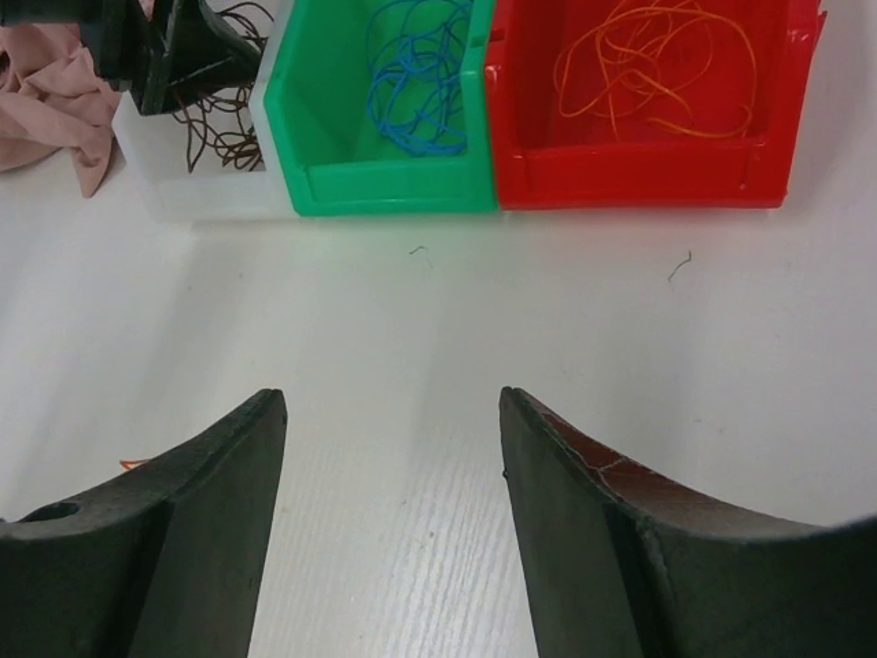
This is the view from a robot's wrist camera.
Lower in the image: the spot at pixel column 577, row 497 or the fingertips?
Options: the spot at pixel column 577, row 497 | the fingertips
the spot at pixel column 577, row 497
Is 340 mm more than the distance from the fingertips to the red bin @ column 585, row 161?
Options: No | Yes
Yes
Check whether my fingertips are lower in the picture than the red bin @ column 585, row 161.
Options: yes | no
yes
